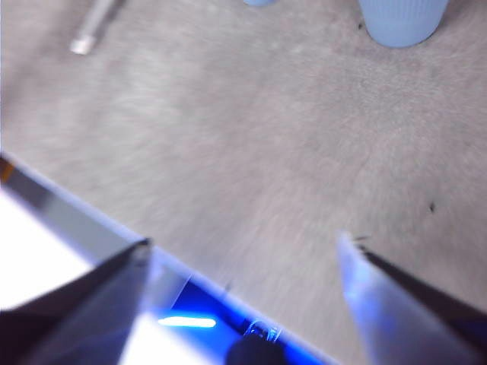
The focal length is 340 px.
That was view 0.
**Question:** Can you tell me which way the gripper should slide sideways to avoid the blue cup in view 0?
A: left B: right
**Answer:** A

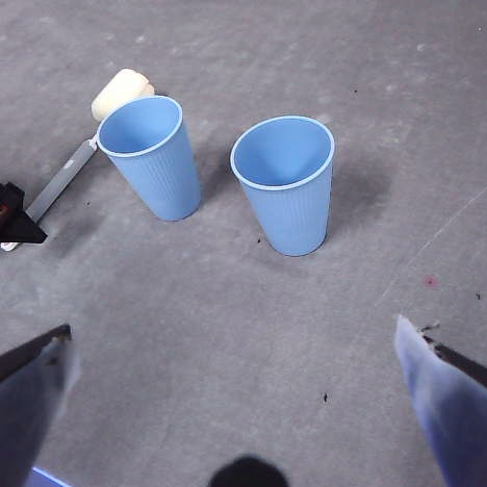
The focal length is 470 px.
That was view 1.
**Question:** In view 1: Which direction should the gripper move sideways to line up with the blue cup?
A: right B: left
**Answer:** B

